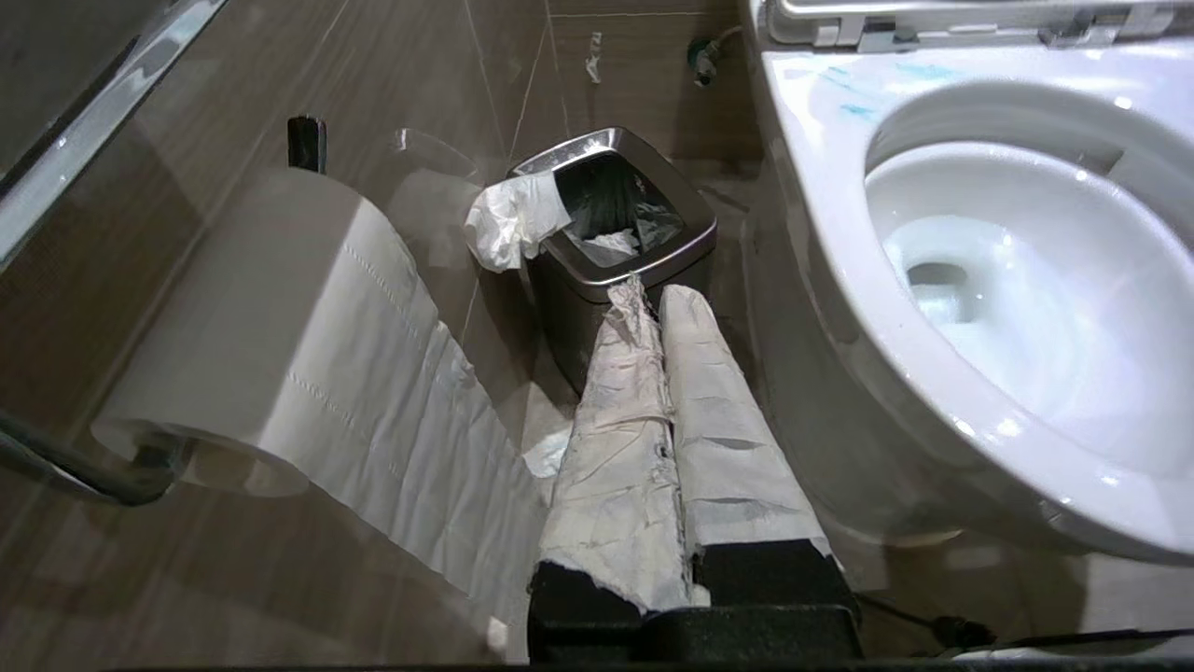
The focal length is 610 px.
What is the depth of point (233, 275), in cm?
19.2
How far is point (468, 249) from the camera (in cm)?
61.6
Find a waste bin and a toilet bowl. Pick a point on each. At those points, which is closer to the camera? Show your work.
Waste bin: at (640, 231), depth ~ 76.4 cm
Toilet bowl: at (972, 222), depth ~ 63.0 cm
Comparison: 63.0 < 76.4
Closer: toilet bowl
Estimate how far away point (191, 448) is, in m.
0.17
